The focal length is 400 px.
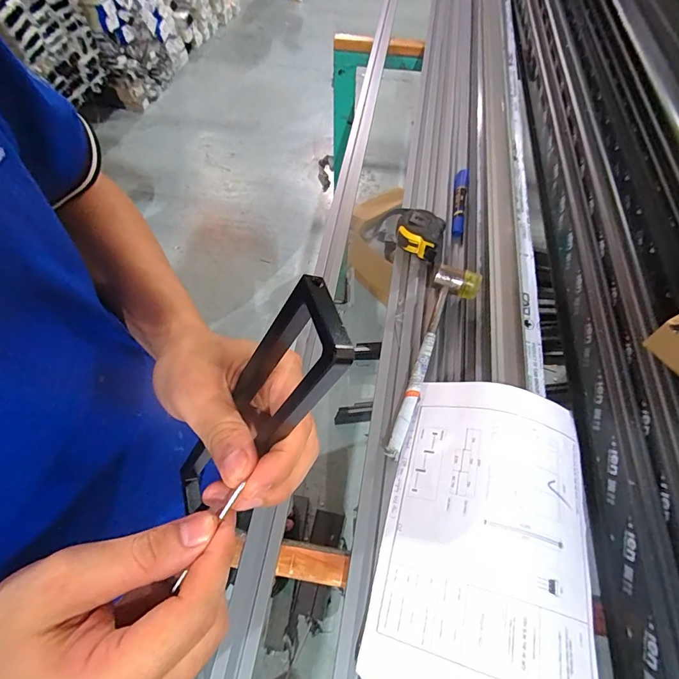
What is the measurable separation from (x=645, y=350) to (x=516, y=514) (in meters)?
0.21

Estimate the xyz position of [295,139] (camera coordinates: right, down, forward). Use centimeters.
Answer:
(-22.3, -101.7, 204.5)

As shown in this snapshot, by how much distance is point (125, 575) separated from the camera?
0.17m

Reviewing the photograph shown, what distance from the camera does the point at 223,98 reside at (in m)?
2.18

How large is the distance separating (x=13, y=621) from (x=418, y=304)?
50.7 centimetres

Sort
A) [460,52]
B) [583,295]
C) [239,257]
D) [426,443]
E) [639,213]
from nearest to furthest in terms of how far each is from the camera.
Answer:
[426,443], [583,295], [639,213], [460,52], [239,257]

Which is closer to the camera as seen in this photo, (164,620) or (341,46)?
(164,620)

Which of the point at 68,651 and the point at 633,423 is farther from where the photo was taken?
the point at 633,423

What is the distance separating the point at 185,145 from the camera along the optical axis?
6.614 ft

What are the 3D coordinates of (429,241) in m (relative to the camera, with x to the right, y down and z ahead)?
(0.129, -0.141, 0.577)

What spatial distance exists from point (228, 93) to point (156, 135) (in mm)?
472

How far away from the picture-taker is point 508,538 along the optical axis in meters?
0.37

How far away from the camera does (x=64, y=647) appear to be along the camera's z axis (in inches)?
6.15

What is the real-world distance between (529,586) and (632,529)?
0.12 meters

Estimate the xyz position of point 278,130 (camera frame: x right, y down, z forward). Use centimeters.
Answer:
(-31.5, -107.6, 207.1)

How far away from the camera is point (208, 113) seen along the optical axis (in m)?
2.11

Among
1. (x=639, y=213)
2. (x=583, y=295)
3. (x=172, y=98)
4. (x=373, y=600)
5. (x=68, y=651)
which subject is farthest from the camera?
(x=172, y=98)

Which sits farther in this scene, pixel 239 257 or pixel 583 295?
pixel 239 257

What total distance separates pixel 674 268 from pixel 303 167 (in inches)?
69.20

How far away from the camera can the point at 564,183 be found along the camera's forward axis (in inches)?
24.22

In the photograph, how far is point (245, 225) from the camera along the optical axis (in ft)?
5.95

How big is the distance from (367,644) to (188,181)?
6.792 ft

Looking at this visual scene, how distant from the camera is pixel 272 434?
8.19 inches
